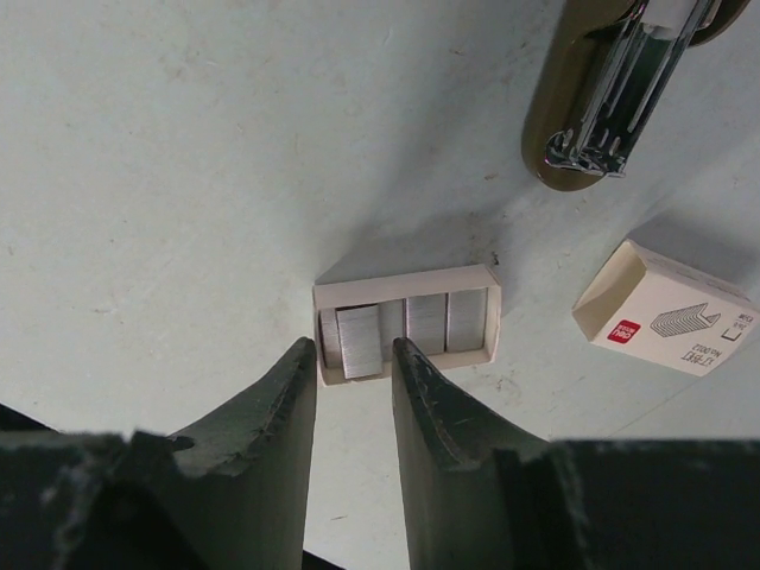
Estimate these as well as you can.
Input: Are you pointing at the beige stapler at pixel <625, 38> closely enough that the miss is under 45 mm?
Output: no
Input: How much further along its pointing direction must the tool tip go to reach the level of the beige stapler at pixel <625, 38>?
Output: around 33 mm
